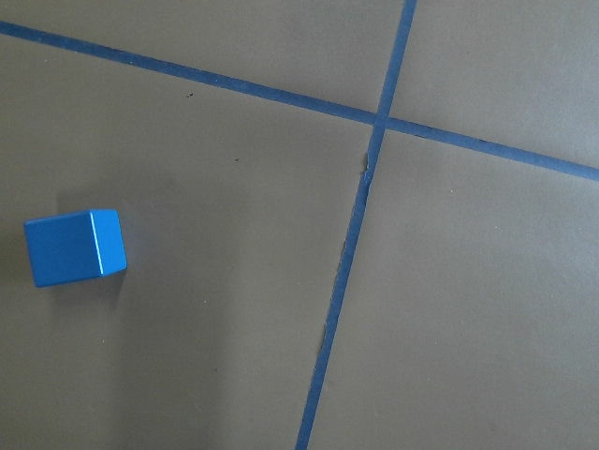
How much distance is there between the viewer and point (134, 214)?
35.9 cm

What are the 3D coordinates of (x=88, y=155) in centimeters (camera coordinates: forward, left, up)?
(35.5, 17.4, 5.6)

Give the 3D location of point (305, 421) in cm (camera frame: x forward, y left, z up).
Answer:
(37.1, -0.5, -17.0)

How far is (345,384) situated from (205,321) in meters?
0.132

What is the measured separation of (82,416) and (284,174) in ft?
0.871

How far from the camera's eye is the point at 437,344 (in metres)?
0.372

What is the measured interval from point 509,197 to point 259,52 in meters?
0.243

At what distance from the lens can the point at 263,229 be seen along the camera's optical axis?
0.362m

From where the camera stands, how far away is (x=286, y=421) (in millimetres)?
370

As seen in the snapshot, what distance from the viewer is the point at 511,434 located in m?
0.377

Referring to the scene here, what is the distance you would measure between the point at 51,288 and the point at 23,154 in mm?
113

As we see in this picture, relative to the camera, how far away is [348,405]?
1.218 feet

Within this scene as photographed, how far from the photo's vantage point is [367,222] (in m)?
0.365

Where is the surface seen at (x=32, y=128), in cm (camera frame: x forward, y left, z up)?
(35.3, 21.9, 7.7)

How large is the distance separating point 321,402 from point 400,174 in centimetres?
20.6

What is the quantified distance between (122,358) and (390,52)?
0.340 meters

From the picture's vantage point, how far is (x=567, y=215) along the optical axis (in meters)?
0.370

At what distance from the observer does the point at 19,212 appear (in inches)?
14.02
